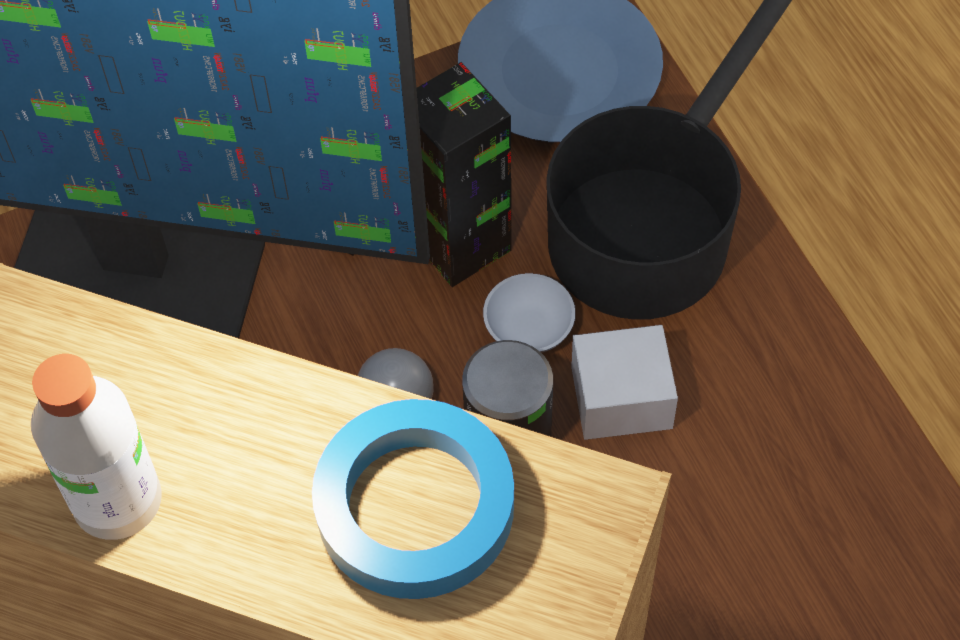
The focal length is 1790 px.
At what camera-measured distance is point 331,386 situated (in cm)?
106.4

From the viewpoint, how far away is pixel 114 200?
1.501 meters

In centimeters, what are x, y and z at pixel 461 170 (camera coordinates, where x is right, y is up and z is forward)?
(-1.5, 12.4, 148.0)

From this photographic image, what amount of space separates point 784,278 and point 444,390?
1.074 ft

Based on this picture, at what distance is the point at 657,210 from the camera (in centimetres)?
165.6

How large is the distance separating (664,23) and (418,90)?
4.216 feet

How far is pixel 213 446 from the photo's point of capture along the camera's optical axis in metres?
1.045

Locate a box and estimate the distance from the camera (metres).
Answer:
[623, 382], 1.504 metres

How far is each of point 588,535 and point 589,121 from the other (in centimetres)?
65.9

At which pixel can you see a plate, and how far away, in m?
(562, 60), 1.748 m

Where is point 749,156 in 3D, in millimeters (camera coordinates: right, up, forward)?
(387, 235, 2566)

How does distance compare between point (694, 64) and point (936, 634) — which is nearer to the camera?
point (936, 634)

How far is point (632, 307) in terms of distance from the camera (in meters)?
1.583

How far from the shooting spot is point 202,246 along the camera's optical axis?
64.51 inches

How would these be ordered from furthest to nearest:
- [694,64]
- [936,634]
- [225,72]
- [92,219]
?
1. [694,64]
2. [92,219]
3. [936,634]
4. [225,72]

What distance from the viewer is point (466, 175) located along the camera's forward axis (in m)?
1.491

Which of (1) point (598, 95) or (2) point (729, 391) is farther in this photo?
(1) point (598, 95)

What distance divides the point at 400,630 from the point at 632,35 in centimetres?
90.9

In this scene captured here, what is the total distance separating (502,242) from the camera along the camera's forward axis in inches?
63.71
